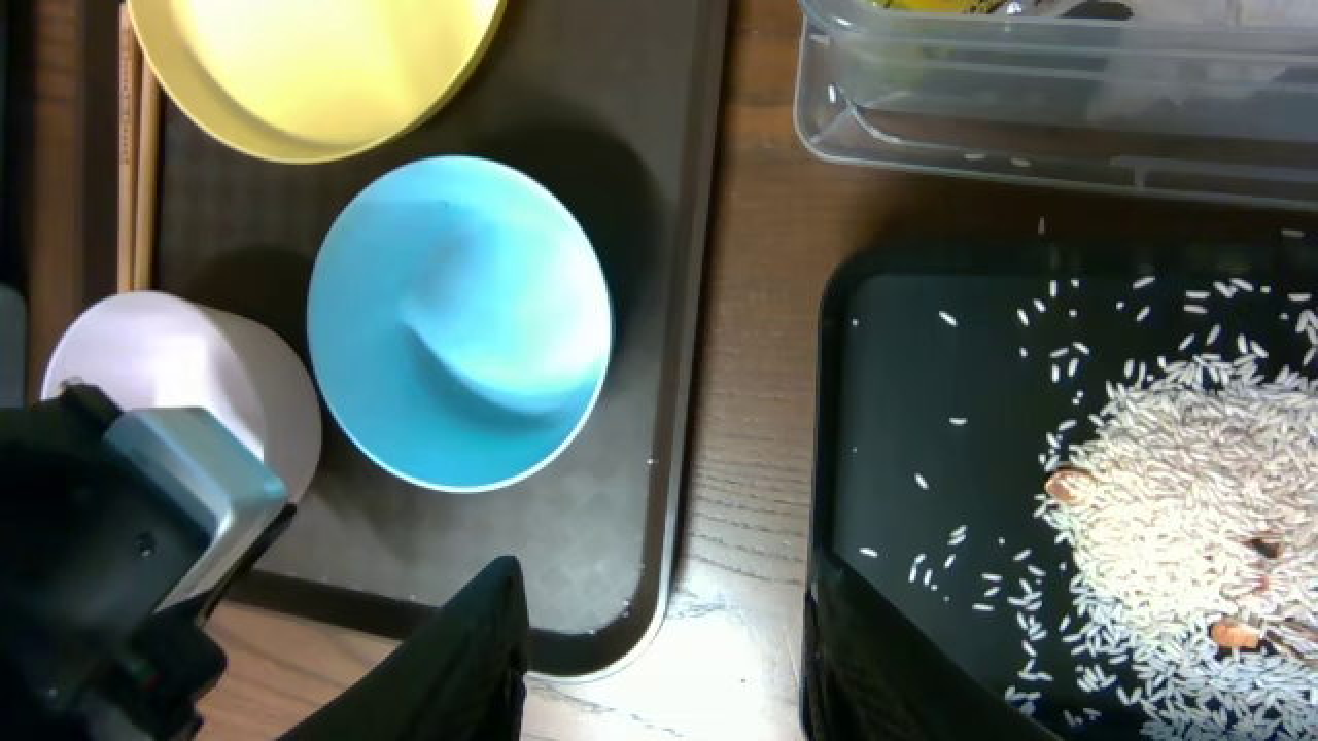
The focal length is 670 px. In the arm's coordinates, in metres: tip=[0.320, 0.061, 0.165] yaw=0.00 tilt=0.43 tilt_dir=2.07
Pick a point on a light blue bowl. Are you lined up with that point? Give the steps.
Light blue bowl: at (460, 318)
Spot straight below the gripper: (749, 434)
Offset right in the image ≈ -0.123 m
Offset up in the image ≈ 0.046 m
Image right, in the arm's axes = (cos(yaw), sin(yaw)) = (cos(0.00), sin(0.00)) = (1.000, 0.000)
Image up, in the arm's axes = (-sin(yaw), cos(yaw)) = (0.000, 1.000)
Move = offset right × image right + offset up × image up = -0.123 × (1.000, 0.000) + 0.046 × (0.000, 1.000) = (-0.123, 0.046) m
Target = tip + move = (0.320, 0.061) + (-0.123, 0.046) = (0.197, 0.107) m
Length of the move = √((-0.123)² + 0.046²) = 0.131 m
Lined up (within 0.02 m)? 0.131 ≥ 0.02, so no
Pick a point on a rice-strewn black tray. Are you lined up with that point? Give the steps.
Rice-strewn black tray: at (917, 371)
Spot straight below the gripper: (749, 434)
Offset right in the image ≈ 0.062 m
Offset up in the image ≈ 0.027 m
Image right, in the arm's axes = (cos(yaw), sin(yaw)) = (cos(0.00), sin(0.00)) = (1.000, 0.000)
Image up, in the arm's axes = (-sin(yaw), cos(yaw)) = (0.000, 1.000)
Move = offset right × image right + offset up × image up = 0.062 × (1.000, 0.000) + 0.027 × (0.000, 1.000) = (0.062, 0.027) m
Target = tip + move = (0.320, 0.061) + (0.062, 0.027) = (0.382, 0.088) m
Length of the move = √(0.062² + 0.027²) = 0.068 m
Lined up (within 0.02 m)? 0.068 ≥ 0.02, so no
